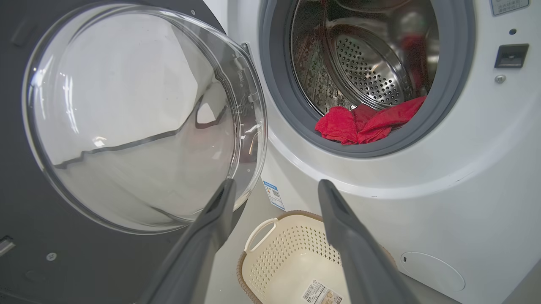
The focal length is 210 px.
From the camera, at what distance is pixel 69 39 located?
6.39 inches

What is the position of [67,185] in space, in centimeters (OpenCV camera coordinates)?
(-17.0, 2.8, 16.4)

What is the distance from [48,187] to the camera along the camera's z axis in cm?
15.4

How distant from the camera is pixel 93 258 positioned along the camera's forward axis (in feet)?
0.580

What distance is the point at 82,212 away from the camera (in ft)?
0.568

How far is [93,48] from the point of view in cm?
18.0

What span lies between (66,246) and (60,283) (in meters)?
0.029

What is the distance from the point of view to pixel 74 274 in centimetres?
16.3

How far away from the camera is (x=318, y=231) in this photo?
1.647ft

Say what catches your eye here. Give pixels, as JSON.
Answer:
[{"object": "basket", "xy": [287, 248]}]

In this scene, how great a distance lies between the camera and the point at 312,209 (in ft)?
1.770

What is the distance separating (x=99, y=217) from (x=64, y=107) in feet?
0.335

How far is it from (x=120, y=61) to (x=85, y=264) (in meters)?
0.192

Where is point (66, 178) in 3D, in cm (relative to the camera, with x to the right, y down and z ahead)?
(-17.0, 2.2, 16.3)

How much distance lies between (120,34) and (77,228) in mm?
185
